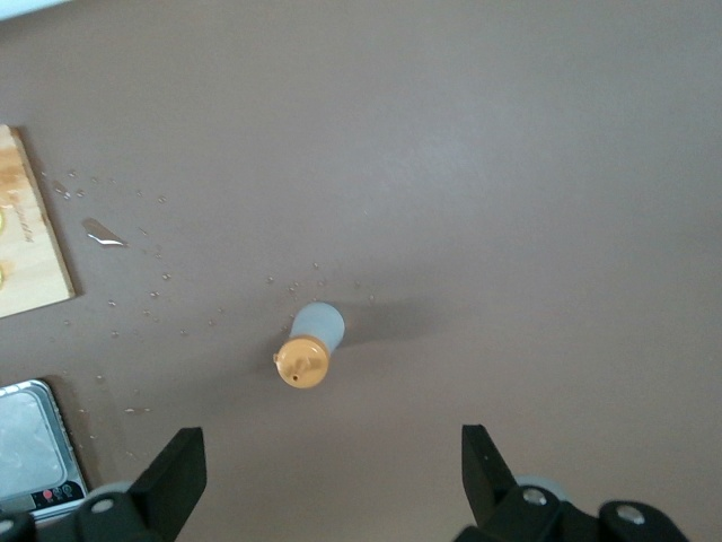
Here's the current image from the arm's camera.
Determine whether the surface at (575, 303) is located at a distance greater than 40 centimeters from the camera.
Yes

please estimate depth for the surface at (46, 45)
56.6 centimeters

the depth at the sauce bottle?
44.9 centimeters

